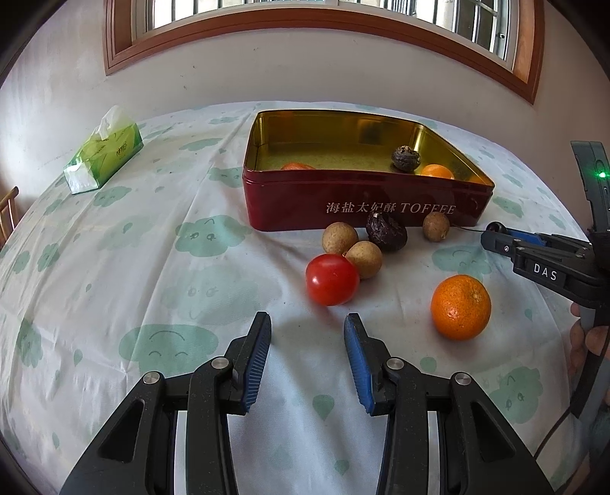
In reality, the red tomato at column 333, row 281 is 0.030 metres wide.
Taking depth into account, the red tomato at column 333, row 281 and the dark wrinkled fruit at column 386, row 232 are 0.058 metres apart.
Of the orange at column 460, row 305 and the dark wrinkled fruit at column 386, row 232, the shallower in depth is the orange.
